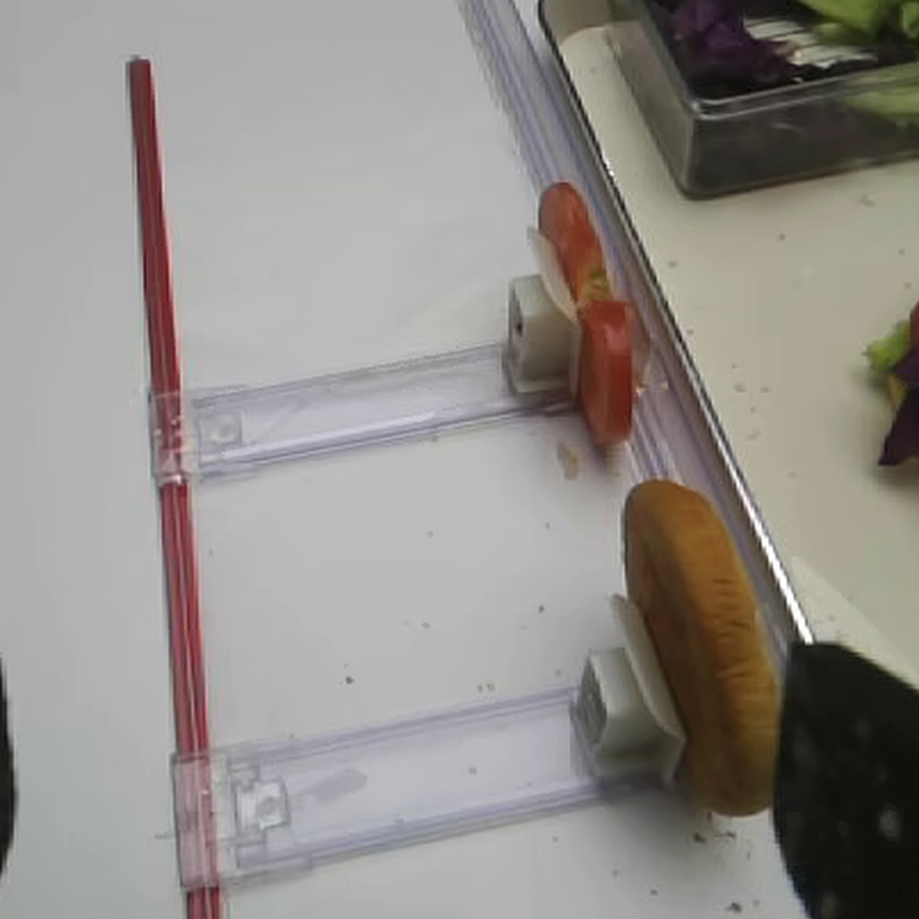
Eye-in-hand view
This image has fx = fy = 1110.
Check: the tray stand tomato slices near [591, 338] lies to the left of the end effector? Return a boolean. false
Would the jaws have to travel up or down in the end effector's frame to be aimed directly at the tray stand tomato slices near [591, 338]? down
